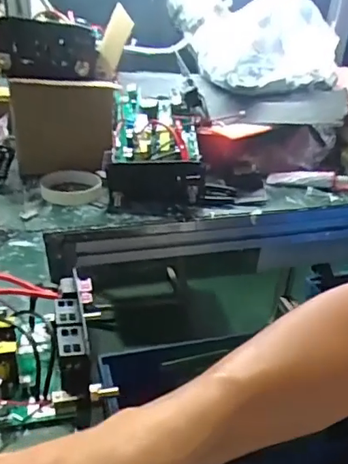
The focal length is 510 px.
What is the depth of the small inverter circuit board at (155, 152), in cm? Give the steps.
Edges: (135, 87), (135, 213)
True size ~ 18.8 cm
Size in the image = 213 - 87 = 126 px
Distance = focal length * true size / size in the image = 510 * 18.8 / 126 = 76.1 cm
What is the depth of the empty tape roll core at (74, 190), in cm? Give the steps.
Edges: (39, 187), (102, 187)
True size ~ 8.8 cm
Size in the image = 102 - 39 = 63 px
Distance = focal length * true size / size in the image = 510 * 8.8 / 63 = 71.2 cm
